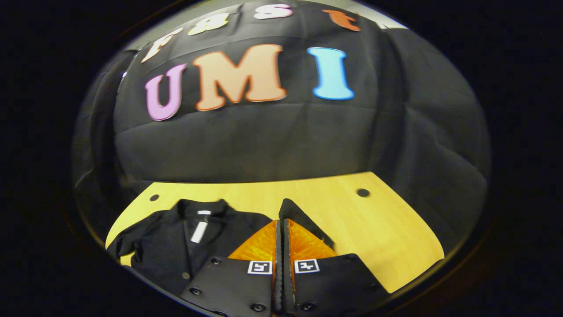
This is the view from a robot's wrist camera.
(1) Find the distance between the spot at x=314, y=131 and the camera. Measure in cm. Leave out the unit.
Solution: 55.1
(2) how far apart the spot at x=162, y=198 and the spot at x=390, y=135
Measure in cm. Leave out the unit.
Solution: 113.6
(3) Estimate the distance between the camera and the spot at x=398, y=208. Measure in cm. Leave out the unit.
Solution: 33.8
